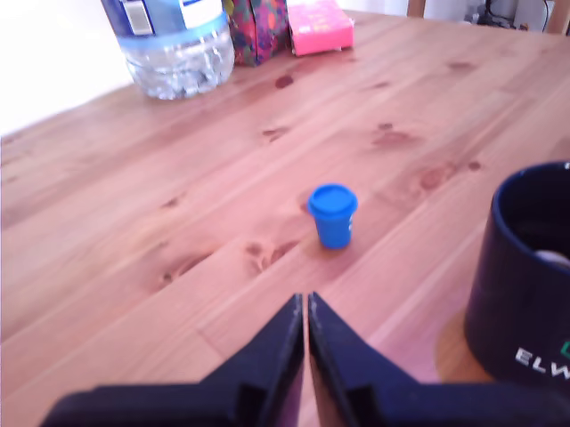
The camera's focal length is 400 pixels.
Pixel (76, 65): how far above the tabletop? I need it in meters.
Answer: about 0.053 meters
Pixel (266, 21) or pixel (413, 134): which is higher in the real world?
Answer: pixel (266, 21)
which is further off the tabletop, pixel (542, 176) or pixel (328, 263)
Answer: pixel (542, 176)
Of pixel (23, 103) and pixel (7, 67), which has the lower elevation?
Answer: pixel (23, 103)
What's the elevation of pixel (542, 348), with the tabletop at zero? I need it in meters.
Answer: about 0.048 meters
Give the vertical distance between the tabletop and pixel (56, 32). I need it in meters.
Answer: about 0.101 meters
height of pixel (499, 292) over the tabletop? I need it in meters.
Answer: about 0.063 meters
